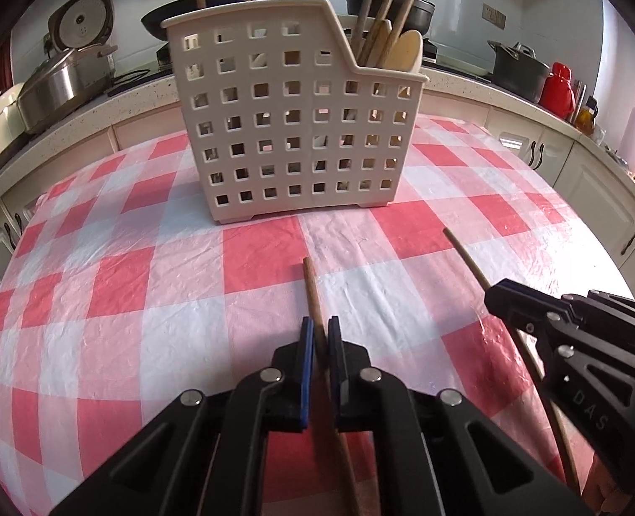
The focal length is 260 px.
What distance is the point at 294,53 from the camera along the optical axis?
0.336ft

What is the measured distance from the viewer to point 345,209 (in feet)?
0.643

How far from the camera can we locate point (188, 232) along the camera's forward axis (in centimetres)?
17.9

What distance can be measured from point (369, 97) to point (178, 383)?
0.188 metres

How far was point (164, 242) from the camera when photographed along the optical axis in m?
0.171

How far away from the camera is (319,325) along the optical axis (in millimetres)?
131

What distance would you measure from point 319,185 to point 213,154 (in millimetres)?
75

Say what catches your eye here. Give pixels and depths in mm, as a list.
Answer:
- wooden utensil handle (312, 288): 146 mm

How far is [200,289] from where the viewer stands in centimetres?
14.6

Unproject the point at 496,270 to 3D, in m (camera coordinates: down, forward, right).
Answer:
(0.009, 0.161, 0.134)

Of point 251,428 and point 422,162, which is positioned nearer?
point 251,428

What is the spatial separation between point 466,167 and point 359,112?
206 millimetres

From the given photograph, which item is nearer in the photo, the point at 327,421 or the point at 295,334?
the point at 327,421

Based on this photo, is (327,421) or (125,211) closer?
(327,421)

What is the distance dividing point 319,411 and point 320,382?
1.5 centimetres

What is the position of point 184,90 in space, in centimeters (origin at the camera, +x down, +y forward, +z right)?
(-9.0, 10.3, -7.1)

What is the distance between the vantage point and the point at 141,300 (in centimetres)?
13.8

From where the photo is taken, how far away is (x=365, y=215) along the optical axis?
19.3 cm
